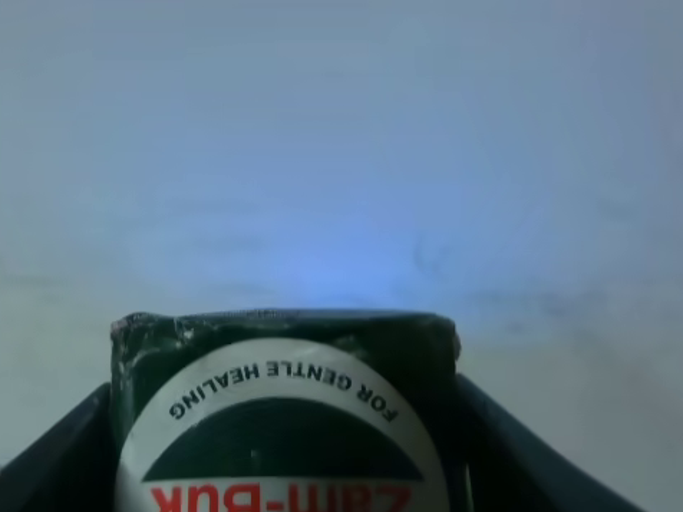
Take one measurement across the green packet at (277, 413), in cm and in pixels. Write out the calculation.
True span ~ 5.5 cm
Opposite edges: (112, 413), (457, 413)
Span in the image = 457 - 112 = 345 px
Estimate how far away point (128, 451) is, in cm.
7.2
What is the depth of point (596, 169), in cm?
14.2
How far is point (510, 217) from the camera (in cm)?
15.2
